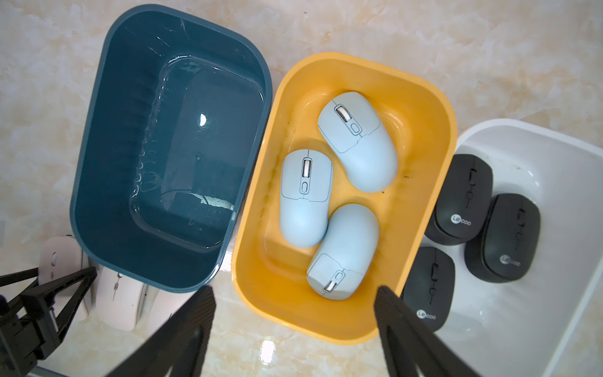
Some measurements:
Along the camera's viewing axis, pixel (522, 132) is 7 inches out.
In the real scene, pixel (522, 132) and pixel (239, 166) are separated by 11 inches, point to point.
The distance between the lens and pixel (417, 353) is 3 inches.
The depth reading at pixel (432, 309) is 9 inches.
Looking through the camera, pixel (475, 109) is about 10 inches away.
